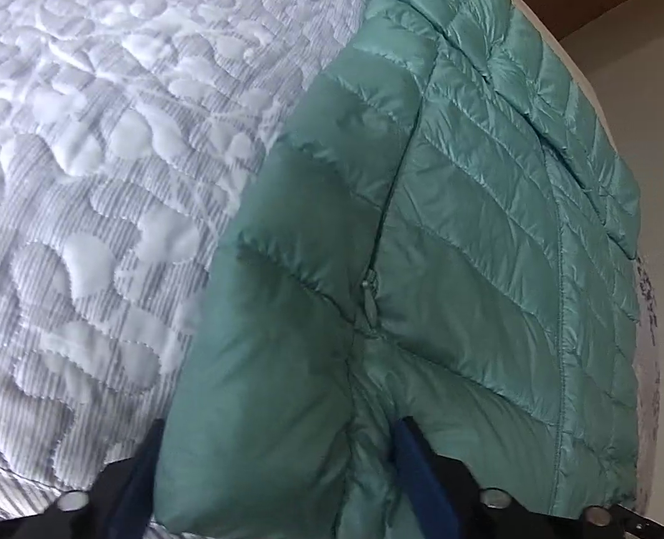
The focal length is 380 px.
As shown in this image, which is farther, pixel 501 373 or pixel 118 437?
pixel 501 373

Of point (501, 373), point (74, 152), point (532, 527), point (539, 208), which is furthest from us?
point (539, 208)

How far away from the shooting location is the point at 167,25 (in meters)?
0.15

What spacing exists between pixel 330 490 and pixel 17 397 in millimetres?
95

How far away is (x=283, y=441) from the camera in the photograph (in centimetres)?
8.2

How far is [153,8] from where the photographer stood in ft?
0.49

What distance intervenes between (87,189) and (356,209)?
97 millimetres

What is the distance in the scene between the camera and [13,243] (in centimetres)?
9.2

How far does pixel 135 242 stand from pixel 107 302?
0.02 metres

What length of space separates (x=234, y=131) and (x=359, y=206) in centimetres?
6.2

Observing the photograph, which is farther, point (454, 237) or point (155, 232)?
point (454, 237)

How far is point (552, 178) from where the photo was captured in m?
0.28

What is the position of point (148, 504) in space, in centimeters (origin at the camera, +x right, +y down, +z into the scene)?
(-4.5, 5.8, 7.4)

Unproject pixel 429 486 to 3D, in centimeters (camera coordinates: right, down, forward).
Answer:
(2.6, 5.2, 8.1)

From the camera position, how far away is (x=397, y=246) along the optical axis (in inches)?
5.74

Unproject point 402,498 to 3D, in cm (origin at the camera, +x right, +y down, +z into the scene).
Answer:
(2.2, 6.4, 9.5)

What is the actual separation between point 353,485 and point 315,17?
25.4cm

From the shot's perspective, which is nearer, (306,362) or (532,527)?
(532,527)

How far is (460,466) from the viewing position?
8.5 cm

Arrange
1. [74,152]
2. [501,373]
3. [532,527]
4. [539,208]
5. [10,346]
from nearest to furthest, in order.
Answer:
[532,527] < [10,346] < [74,152] < [501,373] < [539,208]

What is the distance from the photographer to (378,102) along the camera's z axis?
0.17m

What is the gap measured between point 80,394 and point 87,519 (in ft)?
0.16

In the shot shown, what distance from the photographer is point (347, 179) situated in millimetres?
144
